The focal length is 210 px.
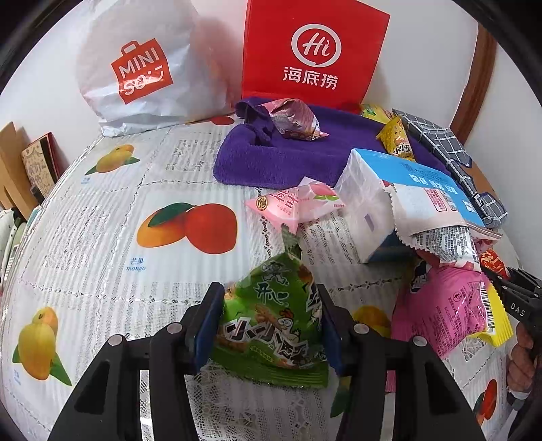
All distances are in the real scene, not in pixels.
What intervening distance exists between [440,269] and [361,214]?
0.078 metres

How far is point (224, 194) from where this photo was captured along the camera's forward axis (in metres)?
0.184

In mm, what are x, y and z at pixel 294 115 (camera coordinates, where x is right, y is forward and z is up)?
(34, 228, 150)

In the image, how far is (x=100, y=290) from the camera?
0.360 ft

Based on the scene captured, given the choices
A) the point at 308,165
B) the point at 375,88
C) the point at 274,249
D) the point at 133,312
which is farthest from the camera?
the point at 375,88

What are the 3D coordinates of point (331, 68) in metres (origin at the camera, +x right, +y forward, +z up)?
(0.108, 0.256, 0.283)

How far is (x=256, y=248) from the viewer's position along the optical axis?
0.495ft

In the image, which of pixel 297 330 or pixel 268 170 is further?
pixel 268 170

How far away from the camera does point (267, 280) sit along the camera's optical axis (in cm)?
9.0

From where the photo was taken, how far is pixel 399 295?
12.5cm

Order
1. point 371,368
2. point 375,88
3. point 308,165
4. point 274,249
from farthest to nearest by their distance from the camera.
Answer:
point 375,88 > point 308,165 > point 274,249 > point 371,368

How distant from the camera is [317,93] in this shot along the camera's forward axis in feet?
0.975

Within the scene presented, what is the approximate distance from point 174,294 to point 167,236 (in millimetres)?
49

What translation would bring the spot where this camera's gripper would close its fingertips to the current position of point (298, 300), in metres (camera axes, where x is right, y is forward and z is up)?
(0.014, -0.042, 0.006)

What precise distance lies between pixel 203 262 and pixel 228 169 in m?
0.093

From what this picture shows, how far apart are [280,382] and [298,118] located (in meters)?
0.268

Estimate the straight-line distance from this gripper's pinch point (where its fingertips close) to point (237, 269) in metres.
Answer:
0.024

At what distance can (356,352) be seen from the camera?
65 mm

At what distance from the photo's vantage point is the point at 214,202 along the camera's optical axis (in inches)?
6.90

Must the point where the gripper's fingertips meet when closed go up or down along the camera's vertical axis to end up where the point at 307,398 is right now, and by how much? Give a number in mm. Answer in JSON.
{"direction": "down", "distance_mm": 53}

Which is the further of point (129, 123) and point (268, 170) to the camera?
point (129, 123)

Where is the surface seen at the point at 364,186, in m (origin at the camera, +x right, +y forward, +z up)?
(0.075, 0.148, 0.038)

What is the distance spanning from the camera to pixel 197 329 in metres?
0.072

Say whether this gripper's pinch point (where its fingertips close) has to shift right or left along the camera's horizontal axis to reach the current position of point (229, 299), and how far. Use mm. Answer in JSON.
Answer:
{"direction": "left", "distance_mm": 18}

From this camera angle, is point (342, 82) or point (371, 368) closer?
point (371, 368)

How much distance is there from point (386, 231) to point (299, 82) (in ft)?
0.997

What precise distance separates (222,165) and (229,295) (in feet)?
0.437
